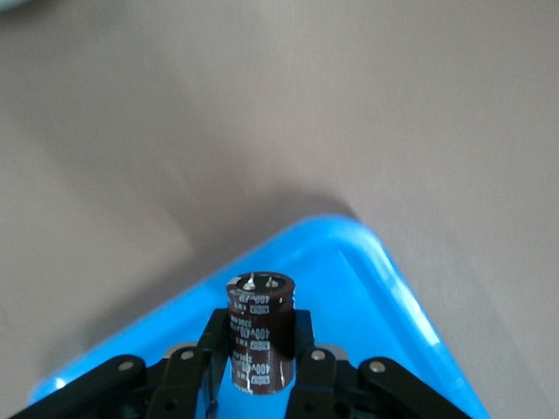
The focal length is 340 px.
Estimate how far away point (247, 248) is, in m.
0.221
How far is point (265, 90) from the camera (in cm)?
19.9
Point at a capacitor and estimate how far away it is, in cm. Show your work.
Position in the image: (260, 310)
Opposite edges: (260, 271), (260, 394)
Span in the image = 394 − 271 = 123 px
Physical span ≈ 5.1 cm
Distance from the camera = focal length × physical span ÷ span in the image = 340 × 5.1 ÷ 123 = 14.1 cm
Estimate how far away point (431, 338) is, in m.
0.194
